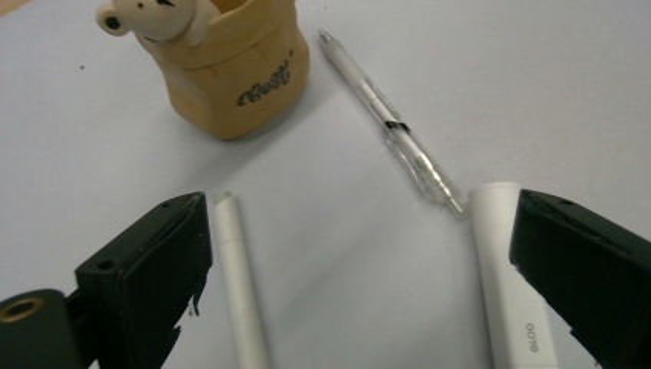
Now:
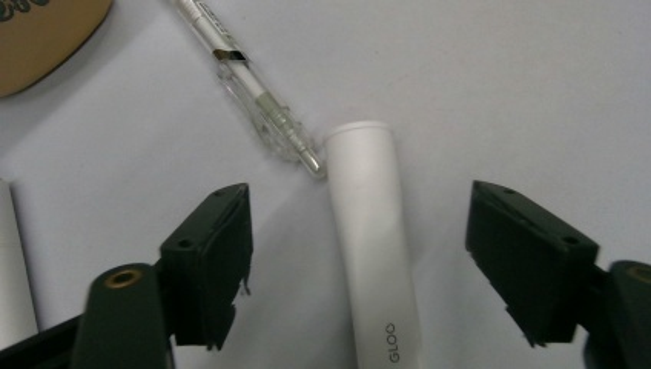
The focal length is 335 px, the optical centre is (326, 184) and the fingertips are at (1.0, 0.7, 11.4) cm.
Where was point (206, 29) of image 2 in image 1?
[379, 107]
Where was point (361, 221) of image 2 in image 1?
[503, 250]
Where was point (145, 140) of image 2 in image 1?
[328, 178]
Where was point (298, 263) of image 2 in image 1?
[444, 279]
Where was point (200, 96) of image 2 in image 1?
[369, 150]
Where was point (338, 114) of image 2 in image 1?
[471, 173]
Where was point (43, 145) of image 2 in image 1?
[256, 173]
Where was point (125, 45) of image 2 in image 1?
[313, 110]
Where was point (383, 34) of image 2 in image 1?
[503, 119]
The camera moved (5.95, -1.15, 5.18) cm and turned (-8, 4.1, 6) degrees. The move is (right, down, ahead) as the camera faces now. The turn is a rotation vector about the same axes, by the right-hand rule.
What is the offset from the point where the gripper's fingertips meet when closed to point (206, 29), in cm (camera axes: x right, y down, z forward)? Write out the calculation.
Same point in image 1: (379, 107)
Lens distortion: small
Without the rotation = (379, 107) rotated by (8, -4.1, -6) degrees = (345, 53)
Parallax in x = 345 − 206 = 139 px
Pixels from centre = 345 − 326 = 19 px
Depth = (focal length × move right − pixels from centre × move ahead) / parallax = (335 × 5.95 − 19 × 5.18) / 139 = (1993.25 − 98.42) / 139 = 1894.83 / 139 = 13.6 cm
Right of the camera = (x − centre x) × depth / focal length = (206 − 326) × 13.6 / 335 = -4.9 cm
Down from the camera = (y − centre y) × depth / focal length = (29 − 184) × 13.6 / 335 = -6.3 cm
From the fingertips = (right, down, depth) − fingertips = (-4.9, -6.3, 13.6) − (1.0, 0.7, 11.4) = (-5.9, -7.0, 2.2) cm
Between the fingers? no
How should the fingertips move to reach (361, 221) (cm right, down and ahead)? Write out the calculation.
Same point in image 1: (503, 250)
Lens distortion: small
Without the rotation = (503, 250) rotated by (8, -4.1, -6) degrees = (474, 184)
Parallax in x = 474 − 361 = 113 px
Pixels from centre = 474 − 326 = 148 px
Depth = (focal length × move right − pixels from centre × move ahead) / parallax = (335 × 5.95 − 148 × 5.18) / 113 = (1993.25 − 766.64) / 113 = 1226.61 / 113 = 10.9 cm
Right of the camera = (x − centre x) × depth / focal length = (361 − 326) × 10.9 / 335 = 1.1 cm
Down from the camera = (y − centre y) × depth / focal length = (221 − 184) × 10.9 / 335 = 1.2 cm
From the fingertips = (right, down, depth) − fingertips = (1.1, 1.2, 10.9) − (1.0, 0.7, 11.4) = (0.1, 0.5, -0.5) cm
Between the fingers? yes
